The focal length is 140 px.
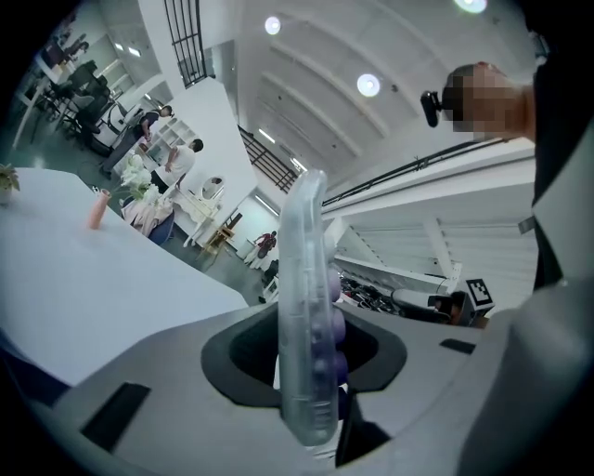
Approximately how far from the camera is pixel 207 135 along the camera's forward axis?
2.471 m

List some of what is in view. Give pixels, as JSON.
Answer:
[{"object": "calculator", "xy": [308, 307]}, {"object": "white table", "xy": [83, 288]}]

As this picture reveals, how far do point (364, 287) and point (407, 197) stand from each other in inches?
45.89

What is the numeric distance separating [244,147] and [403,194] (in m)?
3.356

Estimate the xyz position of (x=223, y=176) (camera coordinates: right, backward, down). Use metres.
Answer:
(-1.695, -2.742, -1.347)

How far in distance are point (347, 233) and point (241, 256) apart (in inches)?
145.07

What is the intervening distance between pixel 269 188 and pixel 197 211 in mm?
2733

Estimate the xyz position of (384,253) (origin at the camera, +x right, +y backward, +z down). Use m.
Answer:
(2.128, -3.193, 0.411)

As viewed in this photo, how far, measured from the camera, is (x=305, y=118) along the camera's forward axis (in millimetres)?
5024

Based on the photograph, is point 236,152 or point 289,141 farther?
point 289,141

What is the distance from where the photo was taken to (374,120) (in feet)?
11.482

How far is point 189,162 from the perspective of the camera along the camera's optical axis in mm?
1820

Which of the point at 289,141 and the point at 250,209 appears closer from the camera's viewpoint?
the point at 250,209

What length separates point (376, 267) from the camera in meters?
1.310

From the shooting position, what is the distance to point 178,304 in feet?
1.293

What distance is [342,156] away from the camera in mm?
5715

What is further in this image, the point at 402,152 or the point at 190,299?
the point at 402,152

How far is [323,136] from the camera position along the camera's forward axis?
5.365 metres
